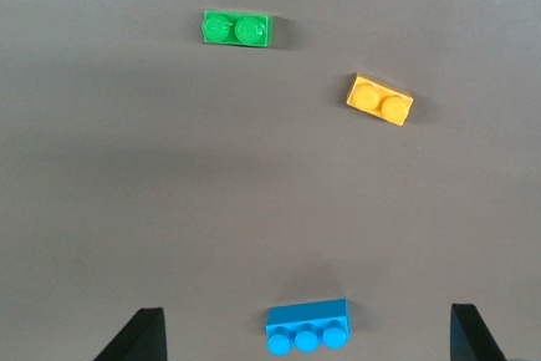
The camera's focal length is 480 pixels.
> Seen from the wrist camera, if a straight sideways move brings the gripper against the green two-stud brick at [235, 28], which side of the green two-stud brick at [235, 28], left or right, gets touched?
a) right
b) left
a)
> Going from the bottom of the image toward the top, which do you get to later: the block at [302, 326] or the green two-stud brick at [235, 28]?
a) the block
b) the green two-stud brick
b)
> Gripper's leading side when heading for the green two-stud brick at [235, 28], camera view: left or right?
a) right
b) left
b)
